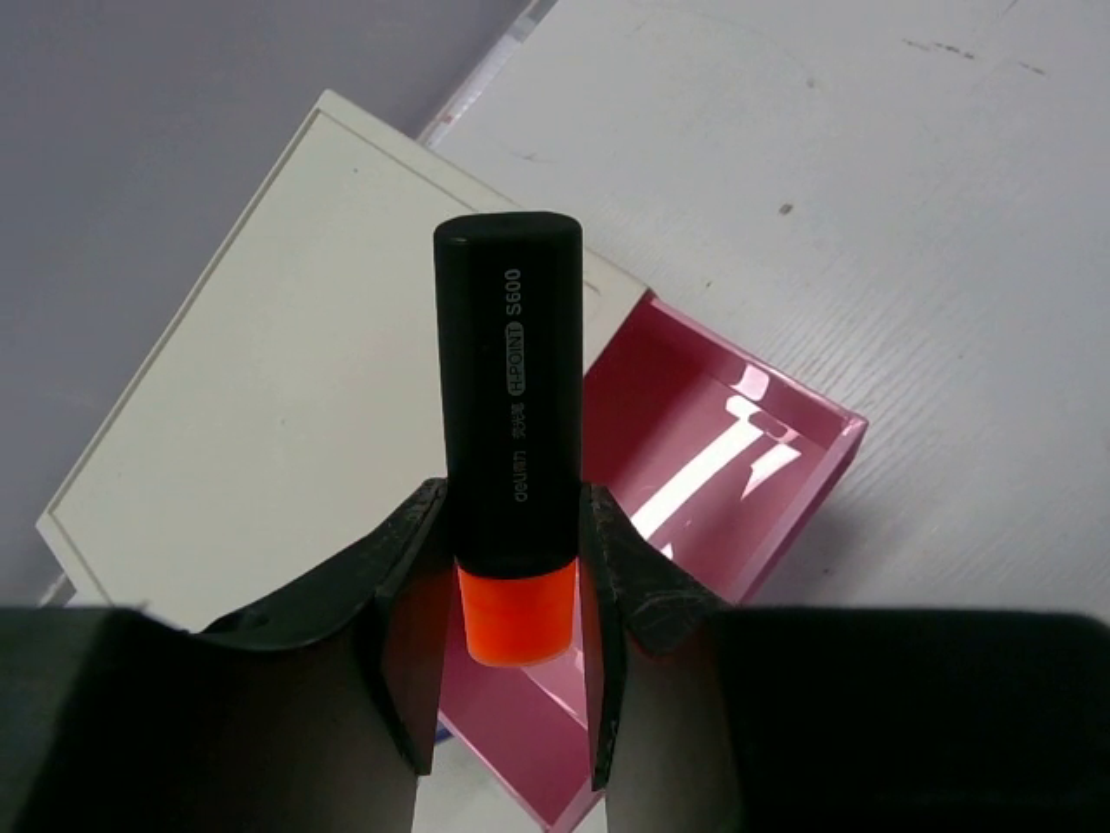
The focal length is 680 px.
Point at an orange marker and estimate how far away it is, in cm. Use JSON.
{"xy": [507, 268], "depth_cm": 11.7}
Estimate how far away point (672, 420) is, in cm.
28.1
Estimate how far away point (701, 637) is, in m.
0.040
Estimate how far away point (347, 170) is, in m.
0.264
